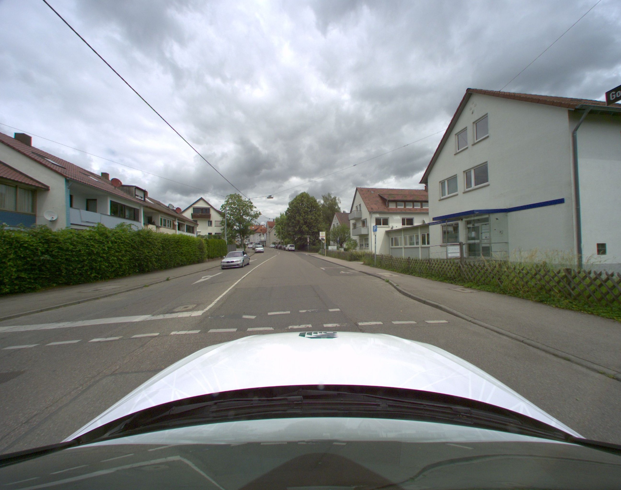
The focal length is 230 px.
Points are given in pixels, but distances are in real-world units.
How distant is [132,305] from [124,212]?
65.6 feet

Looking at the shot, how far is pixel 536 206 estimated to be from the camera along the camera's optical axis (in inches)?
424

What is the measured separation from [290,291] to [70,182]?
18763 mm

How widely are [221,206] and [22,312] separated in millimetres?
46194

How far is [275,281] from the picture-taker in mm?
10255

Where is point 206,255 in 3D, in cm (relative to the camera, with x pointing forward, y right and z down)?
(2537, -1180, 131)

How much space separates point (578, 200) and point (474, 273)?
19.8ft

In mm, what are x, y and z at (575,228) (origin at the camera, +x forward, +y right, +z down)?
(9501, 10667, -621)

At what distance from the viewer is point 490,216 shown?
13197mm

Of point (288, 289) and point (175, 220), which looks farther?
point (175, 220)

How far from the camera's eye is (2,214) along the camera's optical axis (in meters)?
13.2

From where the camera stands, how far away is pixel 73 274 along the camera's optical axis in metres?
10.9

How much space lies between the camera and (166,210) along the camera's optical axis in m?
32.3

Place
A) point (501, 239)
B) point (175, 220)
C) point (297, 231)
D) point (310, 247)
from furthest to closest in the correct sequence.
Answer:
point (297, 231) > point (310, 247) > point (175, 220) > point (501, 239)

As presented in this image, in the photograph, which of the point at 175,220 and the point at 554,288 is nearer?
the point at 554,288

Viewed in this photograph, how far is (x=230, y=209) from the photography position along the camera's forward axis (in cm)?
4911

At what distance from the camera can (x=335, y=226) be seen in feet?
202

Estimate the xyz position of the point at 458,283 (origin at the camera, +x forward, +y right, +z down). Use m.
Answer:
(8.43, 5.22, 1.42)

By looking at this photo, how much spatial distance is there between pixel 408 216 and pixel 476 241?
23599 mm

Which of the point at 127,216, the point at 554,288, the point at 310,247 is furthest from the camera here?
the point at 310,247

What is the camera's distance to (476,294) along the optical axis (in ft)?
22.0

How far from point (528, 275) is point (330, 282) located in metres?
6.23

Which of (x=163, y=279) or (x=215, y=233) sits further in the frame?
(x=215, y=233)
